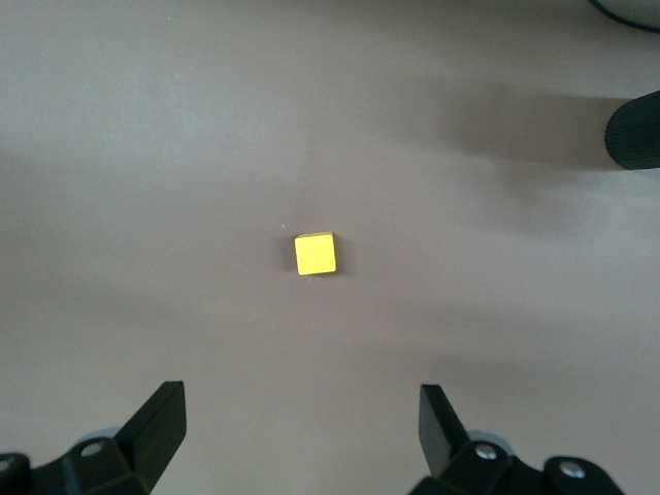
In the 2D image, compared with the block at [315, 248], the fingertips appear lower.
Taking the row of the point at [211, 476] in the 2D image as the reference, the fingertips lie above it.
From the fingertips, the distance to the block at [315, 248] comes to 36.2 centimetres.
